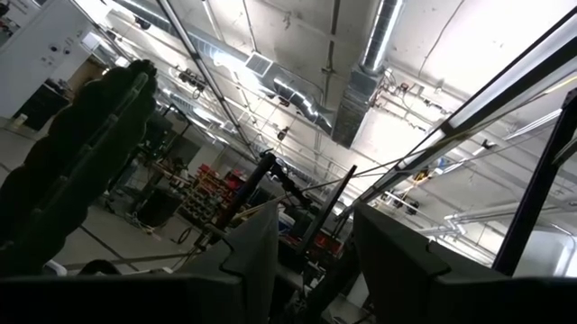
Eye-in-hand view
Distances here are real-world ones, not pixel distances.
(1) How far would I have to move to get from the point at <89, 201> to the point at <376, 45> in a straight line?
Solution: about 221 cm
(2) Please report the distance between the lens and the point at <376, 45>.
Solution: about 211 cm
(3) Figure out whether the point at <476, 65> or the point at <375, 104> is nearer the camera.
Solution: the point at <476, 65>
